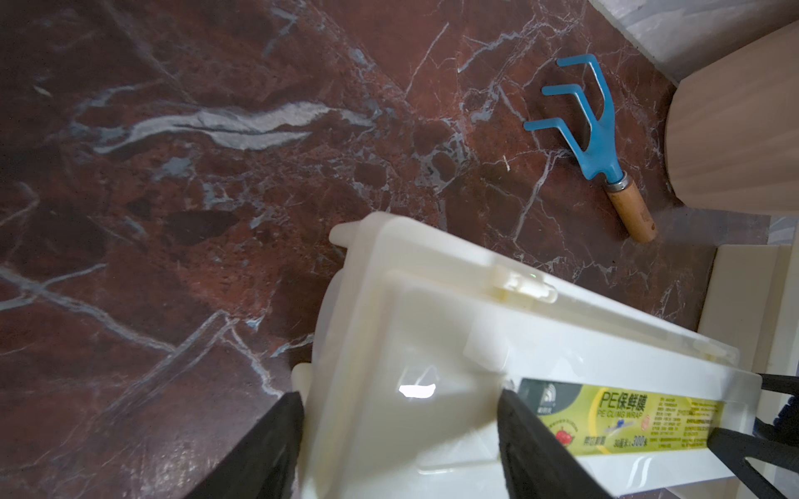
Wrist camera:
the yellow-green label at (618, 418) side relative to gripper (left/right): Right.
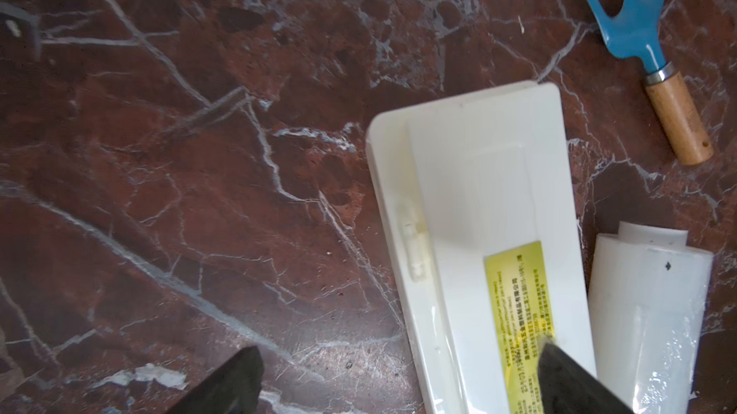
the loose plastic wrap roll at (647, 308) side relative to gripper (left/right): Right.
